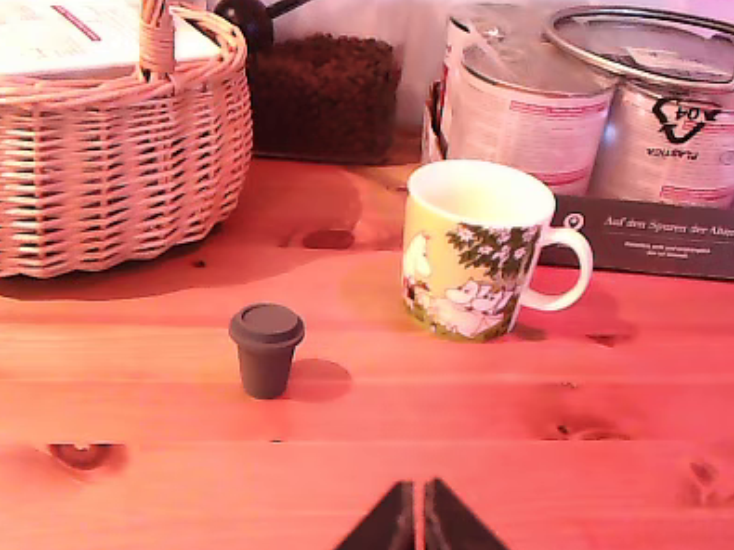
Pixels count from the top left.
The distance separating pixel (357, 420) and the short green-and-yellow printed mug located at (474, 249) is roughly 11 centimeters.
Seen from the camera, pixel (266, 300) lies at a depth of 49 centimeters.
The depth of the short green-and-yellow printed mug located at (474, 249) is 44 centimeters.
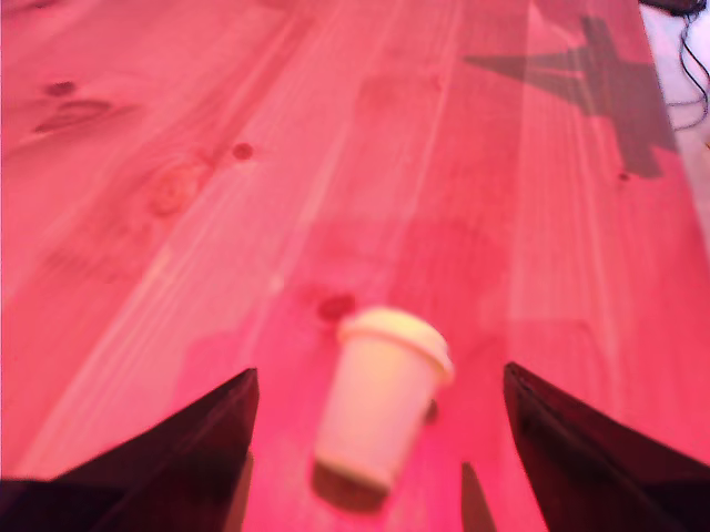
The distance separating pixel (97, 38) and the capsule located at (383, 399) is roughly 29 centimeters.
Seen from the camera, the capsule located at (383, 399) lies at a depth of 14 centimeters.
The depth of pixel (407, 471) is 15 centimeters.
